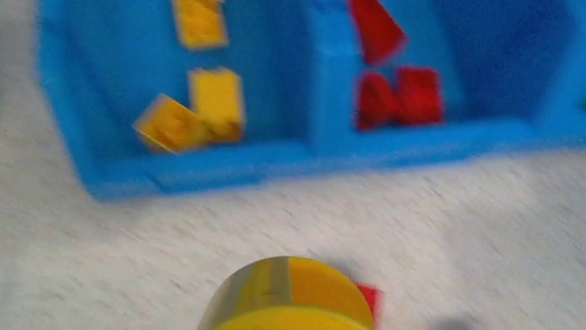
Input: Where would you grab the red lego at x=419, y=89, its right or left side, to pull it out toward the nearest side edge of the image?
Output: right
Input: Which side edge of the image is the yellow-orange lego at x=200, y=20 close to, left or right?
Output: left
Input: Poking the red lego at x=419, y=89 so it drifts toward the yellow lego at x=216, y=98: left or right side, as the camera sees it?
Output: right
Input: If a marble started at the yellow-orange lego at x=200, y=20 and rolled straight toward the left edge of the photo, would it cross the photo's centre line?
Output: no
